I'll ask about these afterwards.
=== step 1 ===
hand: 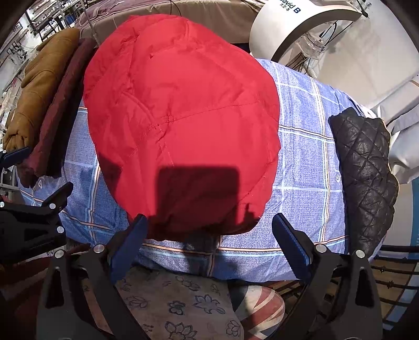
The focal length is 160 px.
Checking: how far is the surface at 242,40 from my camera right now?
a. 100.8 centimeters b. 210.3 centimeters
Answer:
a.
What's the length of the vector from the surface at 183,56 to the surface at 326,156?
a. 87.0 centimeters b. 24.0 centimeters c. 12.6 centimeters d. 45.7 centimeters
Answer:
d.
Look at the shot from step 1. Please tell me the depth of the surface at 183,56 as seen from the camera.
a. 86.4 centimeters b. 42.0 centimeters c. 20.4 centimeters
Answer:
c.
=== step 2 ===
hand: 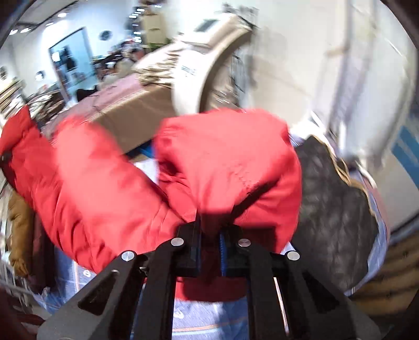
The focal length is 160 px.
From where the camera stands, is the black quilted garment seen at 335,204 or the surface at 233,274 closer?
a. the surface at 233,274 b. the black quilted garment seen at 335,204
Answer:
a.
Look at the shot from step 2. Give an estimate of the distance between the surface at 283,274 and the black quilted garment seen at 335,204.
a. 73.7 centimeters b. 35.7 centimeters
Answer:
b.
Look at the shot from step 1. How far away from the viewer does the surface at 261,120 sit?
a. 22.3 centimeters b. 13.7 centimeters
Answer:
a.
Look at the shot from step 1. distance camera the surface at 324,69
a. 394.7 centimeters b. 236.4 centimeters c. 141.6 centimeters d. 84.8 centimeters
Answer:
d.
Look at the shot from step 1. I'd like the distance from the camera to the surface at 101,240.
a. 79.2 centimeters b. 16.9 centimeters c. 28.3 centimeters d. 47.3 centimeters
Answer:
c.
